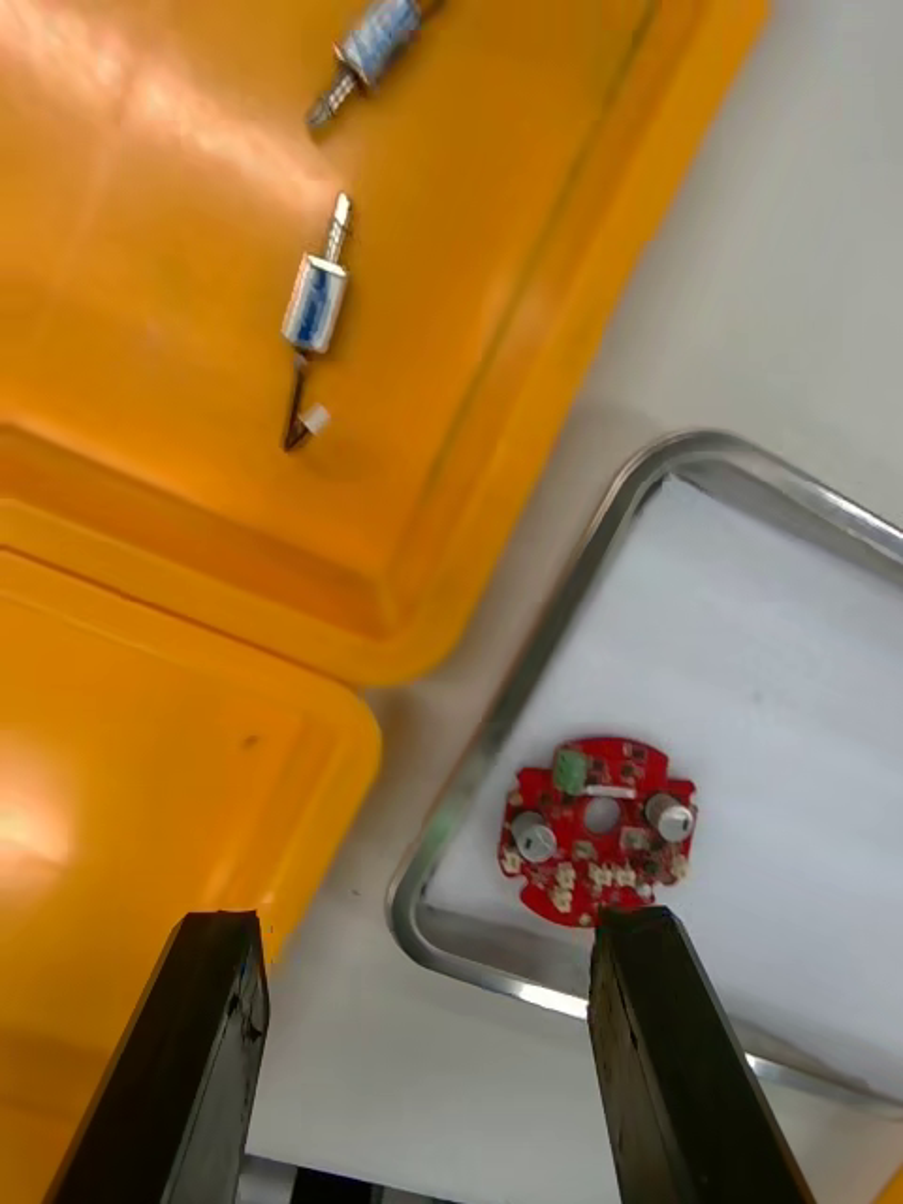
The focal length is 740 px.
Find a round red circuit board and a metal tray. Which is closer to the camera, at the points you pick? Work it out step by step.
Round red circuit board: pixel (597, 855), depth: about 33.6 cm
Metal tray: pixel (531, 644), depth: about 28.9 cm
Depths: 28.9 < 33.6
Closer: metal tray
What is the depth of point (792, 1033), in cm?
38.8
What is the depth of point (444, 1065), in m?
0.379
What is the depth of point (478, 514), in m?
0.235
